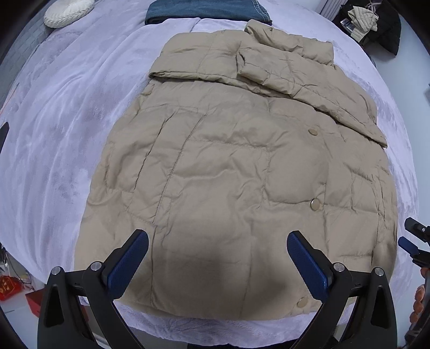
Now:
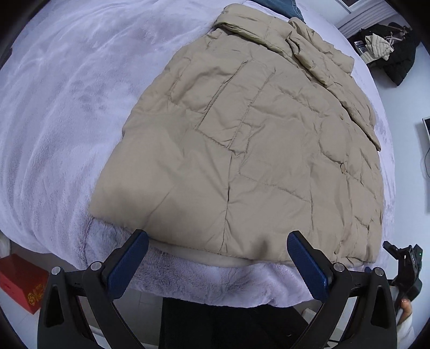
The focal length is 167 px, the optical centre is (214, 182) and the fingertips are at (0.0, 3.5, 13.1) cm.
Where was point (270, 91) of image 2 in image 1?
[193, 146]
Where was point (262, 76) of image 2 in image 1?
[185, 130]
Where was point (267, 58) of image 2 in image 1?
[200, 97]
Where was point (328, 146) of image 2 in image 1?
[278, 189]
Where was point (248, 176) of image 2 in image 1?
[167, 249]
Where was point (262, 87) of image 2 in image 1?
[183, 146]
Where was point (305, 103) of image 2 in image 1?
[243, 142]
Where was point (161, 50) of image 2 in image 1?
[108, 124]
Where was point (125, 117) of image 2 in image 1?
[85, 206]
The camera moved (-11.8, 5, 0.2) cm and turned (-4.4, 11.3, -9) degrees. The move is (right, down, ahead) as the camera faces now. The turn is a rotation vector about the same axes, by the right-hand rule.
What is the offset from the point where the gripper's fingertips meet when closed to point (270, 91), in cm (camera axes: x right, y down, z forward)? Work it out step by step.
Same point in image 1: (193, 146)
Lens distortion: too large to triangulate
Depth by eye ≈ 16.5 cm
Right of the camera ≈ 6.5 cm
Down from the camera ≈ -10.7 cm
Offset = (right, down, depth) - fingertips = (6.5, -10.7, 16.5) - (0.0, 3.5, 13.1) = (6.5, -14.2, 3.4) cm
Would closing now pinch that exact spot? no
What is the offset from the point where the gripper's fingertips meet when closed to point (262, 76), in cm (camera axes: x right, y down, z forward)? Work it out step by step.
Same point in image 1: (185, 130)
Lens distortion: too large to triangulate
Depth by eye ≈ 16.6 cm
Right of the camera ≈ 5.8 cm
Down from the camera ≈ -12.9 cm
Offset = (right, down, depth) - fingertips = (5.8, -12.9, 16.6) - (0.0, 3.5, 13.1) = (5.8, -16.4, 3.5) cm
Would closing now pinch that exact spot? no
